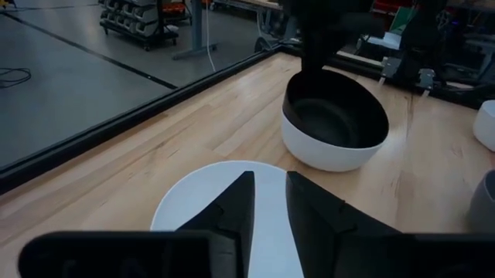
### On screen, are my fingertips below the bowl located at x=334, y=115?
Yes.

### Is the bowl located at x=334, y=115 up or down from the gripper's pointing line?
Down.

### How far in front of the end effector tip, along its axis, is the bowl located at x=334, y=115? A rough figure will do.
309 millimetres.

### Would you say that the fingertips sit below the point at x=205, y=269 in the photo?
No.

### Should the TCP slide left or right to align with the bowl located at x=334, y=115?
Right.

